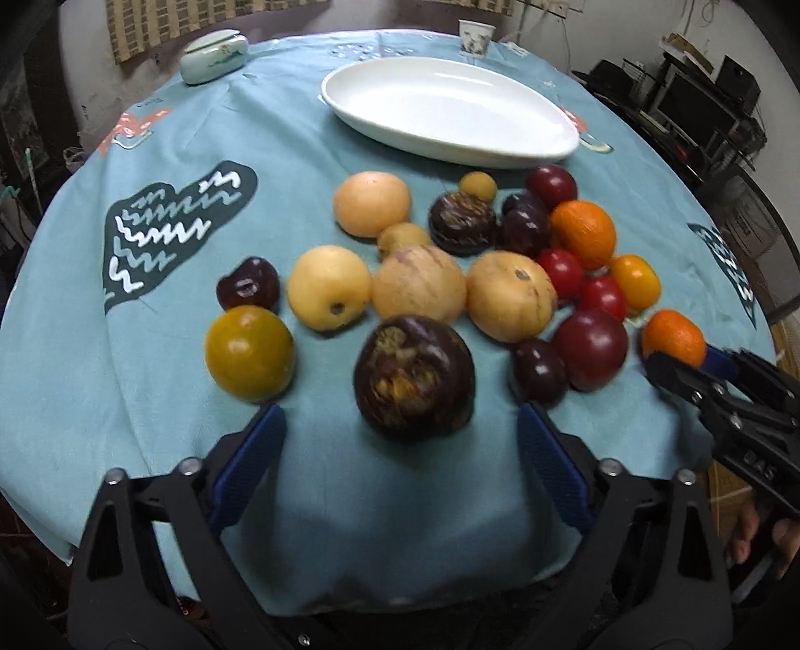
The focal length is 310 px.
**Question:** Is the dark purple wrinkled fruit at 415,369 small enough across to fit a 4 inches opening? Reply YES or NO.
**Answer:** YES

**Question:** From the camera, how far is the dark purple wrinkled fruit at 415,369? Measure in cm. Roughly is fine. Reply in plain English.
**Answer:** Along the camera's viewing axis, the dark purple wrinkled fruit at 415,369 is 10 centimetres out.

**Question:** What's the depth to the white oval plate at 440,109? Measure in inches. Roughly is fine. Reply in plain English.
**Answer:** The white oval plate at 440,109 sits 10 inches from the camera.

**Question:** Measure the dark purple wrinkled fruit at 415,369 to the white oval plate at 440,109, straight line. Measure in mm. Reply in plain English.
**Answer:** The distance from the dark purple wrinkled fruit at 415,369 to the white oval plate at 440,109 is 286 millimetres.

